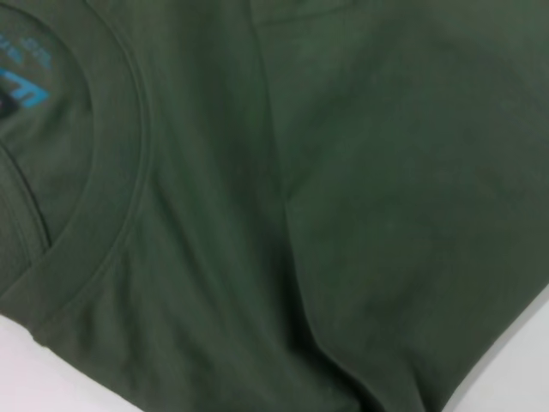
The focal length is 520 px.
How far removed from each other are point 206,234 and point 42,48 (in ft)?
0.377

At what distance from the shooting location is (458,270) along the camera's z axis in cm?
22.4

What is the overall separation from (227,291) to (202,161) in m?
0.057

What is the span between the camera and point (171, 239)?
223 millimetres

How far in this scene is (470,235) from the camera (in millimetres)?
227

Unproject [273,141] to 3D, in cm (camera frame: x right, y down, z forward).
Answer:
(-0.3, -3.0, 23.3)

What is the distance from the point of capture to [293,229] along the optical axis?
0.226 m

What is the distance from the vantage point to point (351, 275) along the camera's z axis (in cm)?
22.2

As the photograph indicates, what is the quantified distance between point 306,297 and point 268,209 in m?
0.042

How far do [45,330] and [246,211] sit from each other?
0.096 meters

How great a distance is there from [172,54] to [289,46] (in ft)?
0.175

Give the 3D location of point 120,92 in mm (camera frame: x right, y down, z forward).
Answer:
(-71, -52, 234)

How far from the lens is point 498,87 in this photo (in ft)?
0.780

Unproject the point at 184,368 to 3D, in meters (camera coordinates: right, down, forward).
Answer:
(-0.039, 0.066, 0.215)

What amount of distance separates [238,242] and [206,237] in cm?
1.4

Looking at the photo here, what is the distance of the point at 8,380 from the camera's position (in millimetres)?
222

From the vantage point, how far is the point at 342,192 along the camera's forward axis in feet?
0.749

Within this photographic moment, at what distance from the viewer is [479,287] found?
0.730 ft
